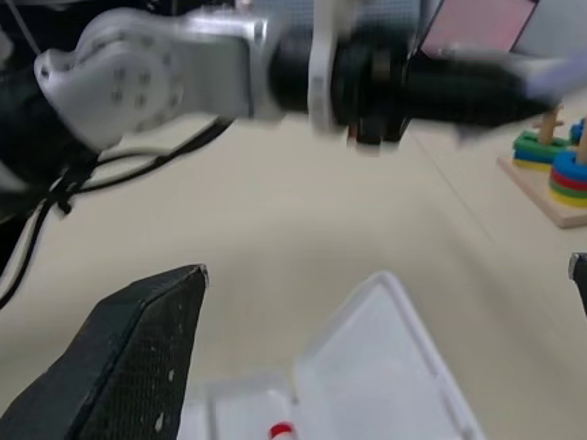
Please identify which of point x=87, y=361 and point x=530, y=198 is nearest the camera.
point x=87, y=361
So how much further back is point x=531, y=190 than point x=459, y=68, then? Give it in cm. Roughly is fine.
24 centimeters
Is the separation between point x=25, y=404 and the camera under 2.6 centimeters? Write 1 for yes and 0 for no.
0
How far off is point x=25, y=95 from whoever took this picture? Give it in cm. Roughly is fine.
28 centimeters
